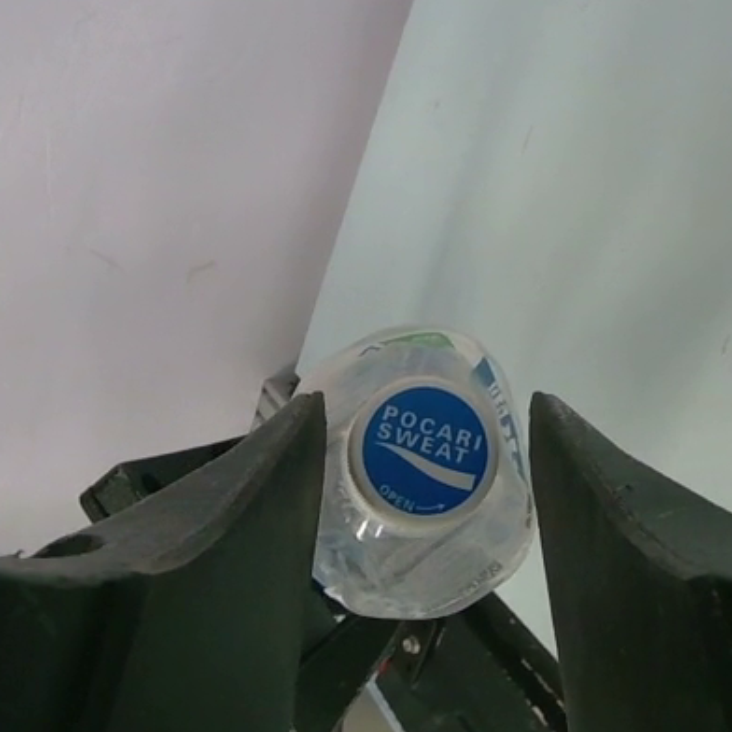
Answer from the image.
Under 48 millimeters from my fingertips to the bottle at <426, 510>?
Yes
Need depth of the blue-white label at <426, 449> from the camera. Use a full sentence.
The blue-white label at <426, 449> lies at roughly 144 millimeters from the camera.
